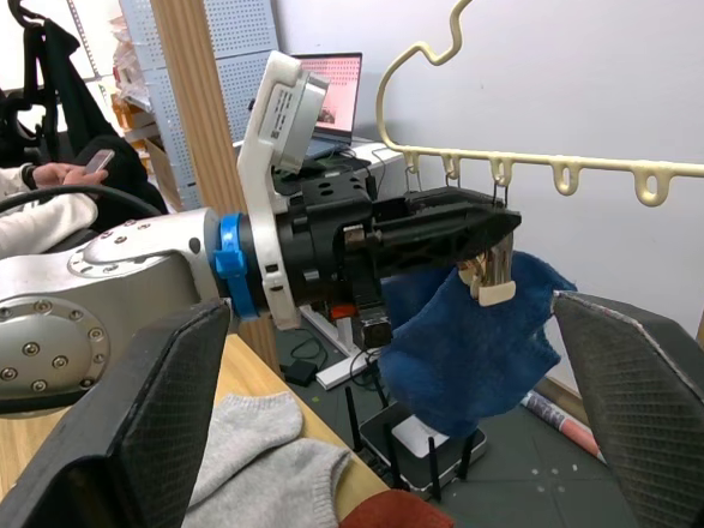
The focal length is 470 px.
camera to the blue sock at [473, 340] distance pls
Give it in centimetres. 26.4 centimetres.
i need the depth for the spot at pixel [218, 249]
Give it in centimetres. 21.7 centimetres.
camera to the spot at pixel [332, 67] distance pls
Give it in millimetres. 1243 millimetres.
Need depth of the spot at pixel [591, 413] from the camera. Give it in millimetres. 92 millimetres.
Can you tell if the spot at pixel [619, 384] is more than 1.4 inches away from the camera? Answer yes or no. Yes.
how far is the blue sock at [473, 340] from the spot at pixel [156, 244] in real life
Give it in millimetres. 173 millimetres.
